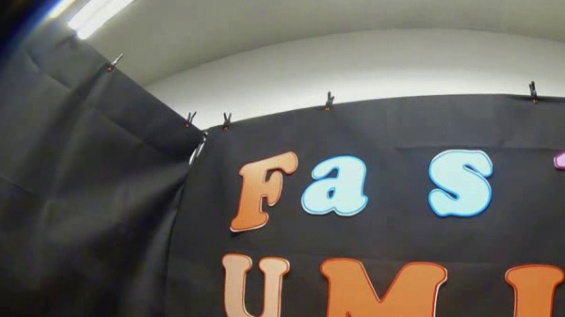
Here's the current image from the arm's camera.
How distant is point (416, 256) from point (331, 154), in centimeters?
roughly 49.6 centimeters

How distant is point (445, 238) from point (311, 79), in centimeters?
roughly 157.8 centimeters

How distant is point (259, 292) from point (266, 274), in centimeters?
roughly 7.2 centimeters

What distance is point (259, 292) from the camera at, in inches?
roughly 34.6 inches

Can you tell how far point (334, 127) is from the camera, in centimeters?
roughly 112.3 centimeters

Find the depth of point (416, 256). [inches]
roughly 26.1 inches

